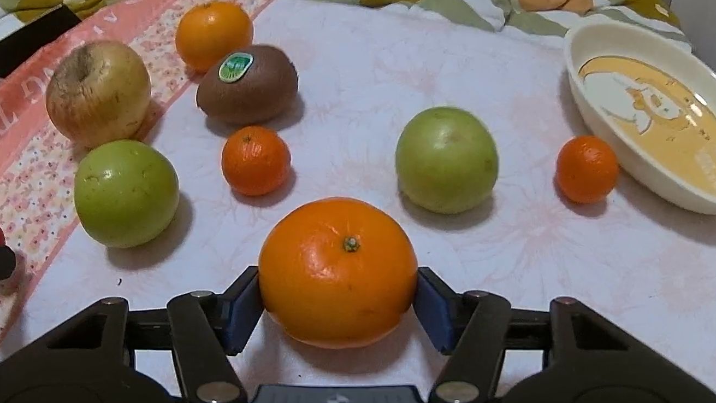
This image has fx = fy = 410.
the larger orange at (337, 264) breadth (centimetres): 5.0
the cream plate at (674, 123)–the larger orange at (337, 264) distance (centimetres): 29.8
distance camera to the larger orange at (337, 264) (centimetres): 11.7
